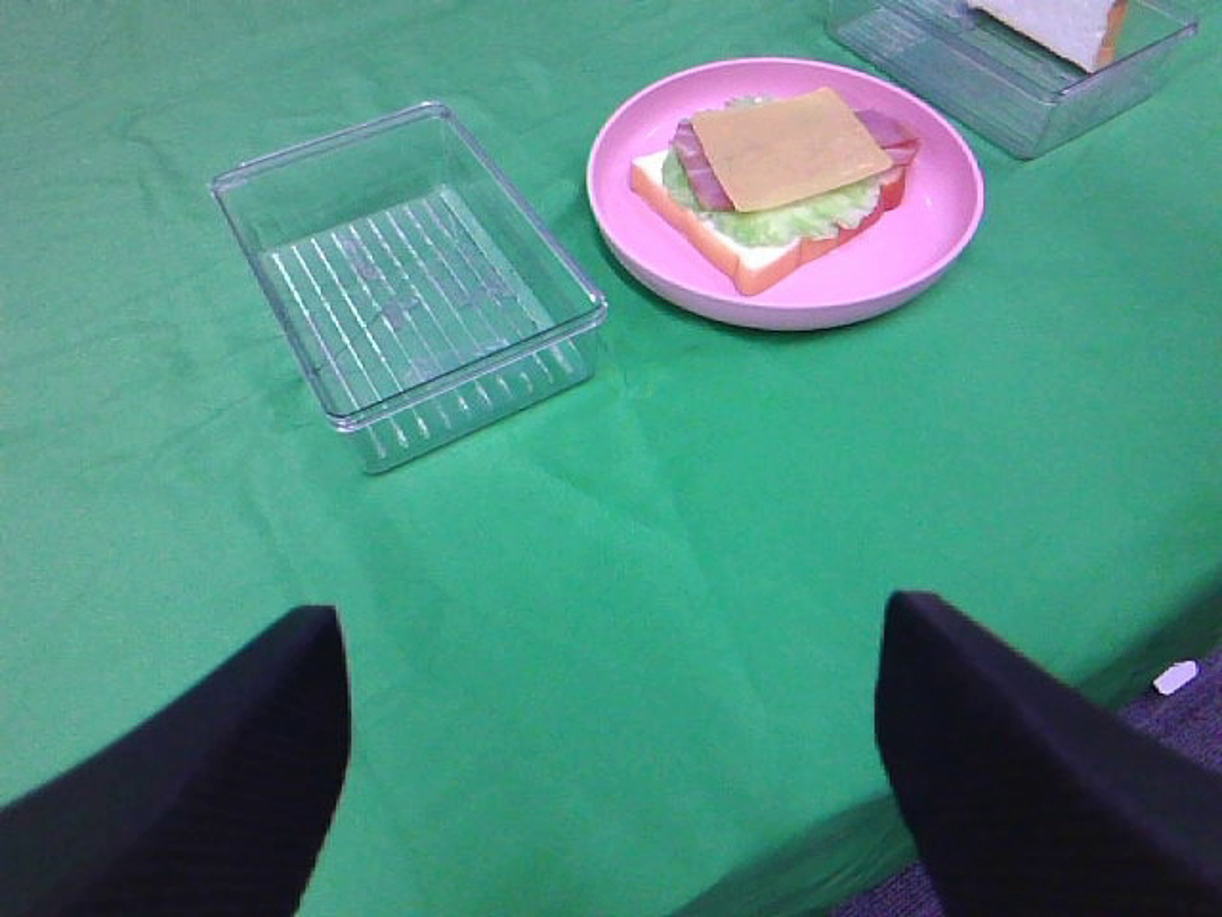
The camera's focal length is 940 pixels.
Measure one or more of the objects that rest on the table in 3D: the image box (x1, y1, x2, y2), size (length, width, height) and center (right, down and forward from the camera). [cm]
clear plastic tray: [212, 101, 607, 472]; [19.5, 13.3, 5.1]; [-10.1, -9.4, 47.1] cm

